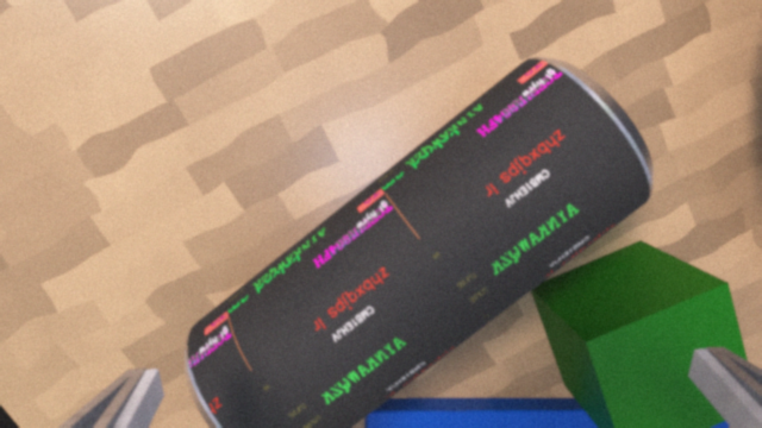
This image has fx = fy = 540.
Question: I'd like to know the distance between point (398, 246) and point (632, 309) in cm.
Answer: 7.6

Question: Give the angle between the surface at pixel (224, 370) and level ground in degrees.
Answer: 38

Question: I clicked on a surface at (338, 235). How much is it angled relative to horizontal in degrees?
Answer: 63

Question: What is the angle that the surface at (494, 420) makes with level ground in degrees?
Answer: 0

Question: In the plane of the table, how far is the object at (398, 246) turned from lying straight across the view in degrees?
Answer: 38

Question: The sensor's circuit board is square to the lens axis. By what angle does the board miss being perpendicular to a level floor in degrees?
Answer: 76

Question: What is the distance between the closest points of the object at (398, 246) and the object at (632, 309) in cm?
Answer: 1.8

